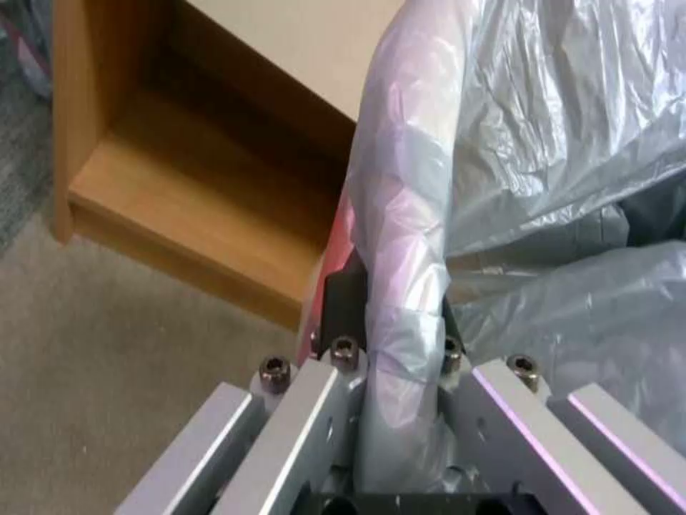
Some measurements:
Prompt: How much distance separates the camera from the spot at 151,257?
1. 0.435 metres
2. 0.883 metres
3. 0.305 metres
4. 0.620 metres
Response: 1. 0.435 metres

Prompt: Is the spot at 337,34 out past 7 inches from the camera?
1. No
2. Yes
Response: 2. Yes

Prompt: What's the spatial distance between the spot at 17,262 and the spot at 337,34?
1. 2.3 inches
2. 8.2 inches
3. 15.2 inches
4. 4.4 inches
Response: 3. 15.2 inches

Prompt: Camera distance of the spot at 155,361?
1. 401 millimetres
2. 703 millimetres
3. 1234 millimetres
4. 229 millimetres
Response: 1. 401 millimetres

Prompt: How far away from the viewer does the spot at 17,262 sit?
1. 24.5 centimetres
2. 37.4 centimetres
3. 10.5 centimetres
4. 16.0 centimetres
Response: 2. 37.4 centimetres

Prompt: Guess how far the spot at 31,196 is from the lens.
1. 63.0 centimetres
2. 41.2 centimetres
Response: 2. 41.2 centimetres

